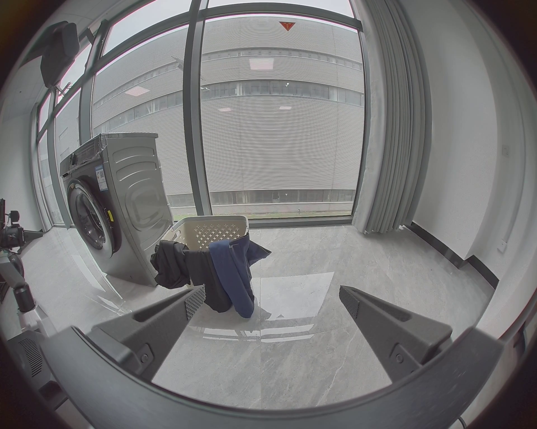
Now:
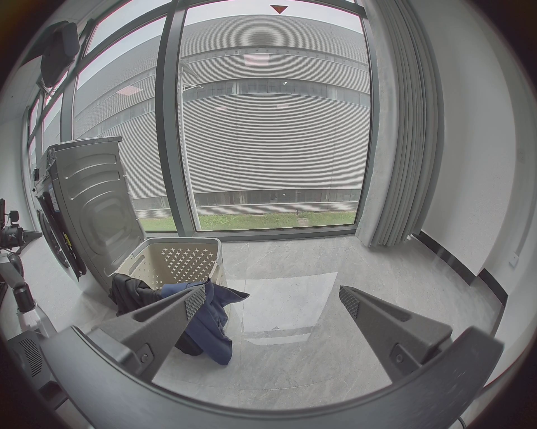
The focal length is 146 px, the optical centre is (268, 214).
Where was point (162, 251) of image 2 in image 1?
[195, 228]
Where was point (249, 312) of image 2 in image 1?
[265, 279]
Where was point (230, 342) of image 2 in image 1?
[253, 298]
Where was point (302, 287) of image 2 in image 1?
[307, 261]
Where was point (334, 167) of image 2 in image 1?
[333, 165]
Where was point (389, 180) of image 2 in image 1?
[379, 175]
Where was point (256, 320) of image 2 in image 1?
[272, 284]
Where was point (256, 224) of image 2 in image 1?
[266, 214]
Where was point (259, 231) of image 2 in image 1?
[269, 219]
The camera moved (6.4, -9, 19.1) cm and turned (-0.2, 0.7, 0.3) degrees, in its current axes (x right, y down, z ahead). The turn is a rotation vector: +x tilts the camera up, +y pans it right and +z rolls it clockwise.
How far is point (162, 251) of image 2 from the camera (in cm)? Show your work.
In image 1: (195, 228)
Lens distortion: too large to triangulate
Estimated depth ≈ 55.5 cm
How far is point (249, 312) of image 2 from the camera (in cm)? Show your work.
In image 1: (265, 279)
Lens distortion: too large to triangulate
Estimated depth ≈ 59.1 cm
